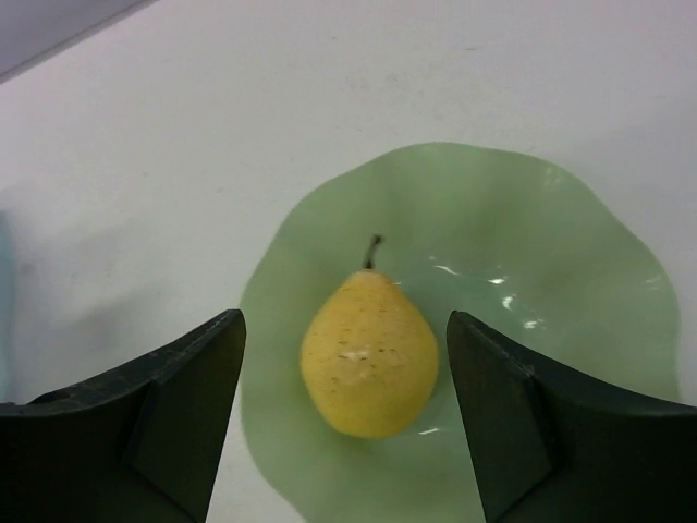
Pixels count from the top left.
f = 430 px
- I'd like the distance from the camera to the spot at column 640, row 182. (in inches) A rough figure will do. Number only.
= 11
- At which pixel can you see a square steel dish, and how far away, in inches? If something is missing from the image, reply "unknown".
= unknown
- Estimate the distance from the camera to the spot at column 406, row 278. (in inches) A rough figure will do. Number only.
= 11
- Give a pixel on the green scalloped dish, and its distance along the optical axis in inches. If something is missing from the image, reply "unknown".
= column 566, row 251, 9 inches
